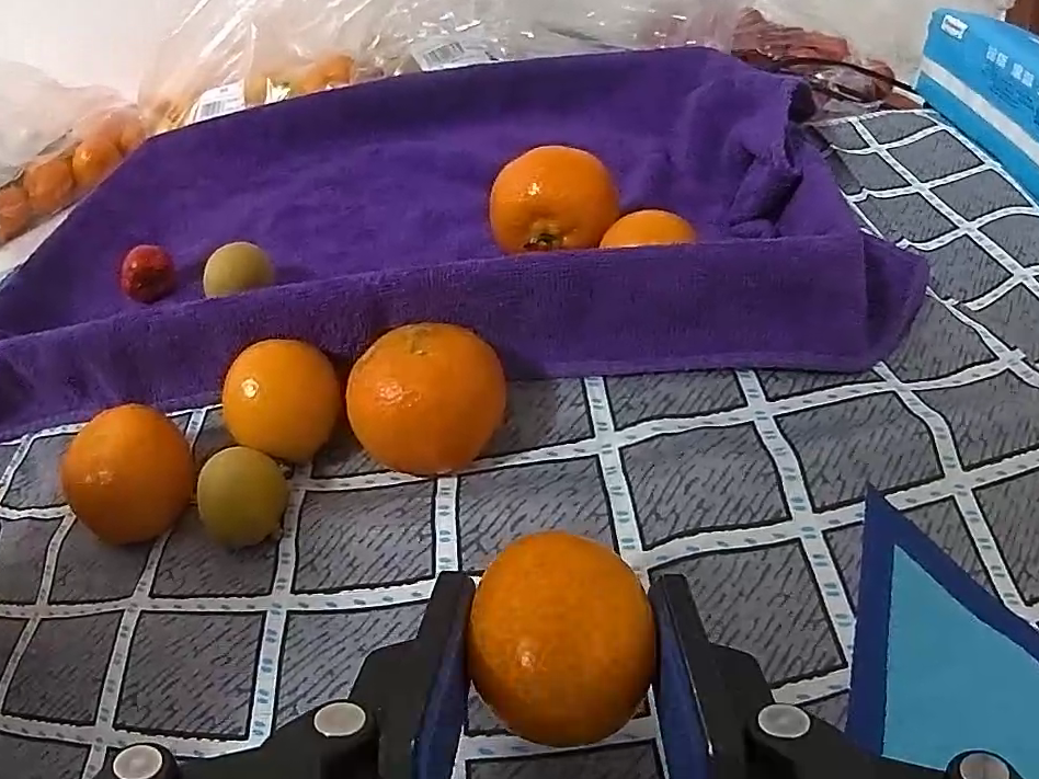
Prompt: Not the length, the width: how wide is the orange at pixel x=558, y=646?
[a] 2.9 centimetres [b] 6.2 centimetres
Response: a

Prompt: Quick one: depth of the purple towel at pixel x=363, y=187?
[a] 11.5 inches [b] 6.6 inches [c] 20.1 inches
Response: a

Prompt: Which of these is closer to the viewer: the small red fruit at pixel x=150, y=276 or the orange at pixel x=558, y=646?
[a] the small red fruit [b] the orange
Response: b

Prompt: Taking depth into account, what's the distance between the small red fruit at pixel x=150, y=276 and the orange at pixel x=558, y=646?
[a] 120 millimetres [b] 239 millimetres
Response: b

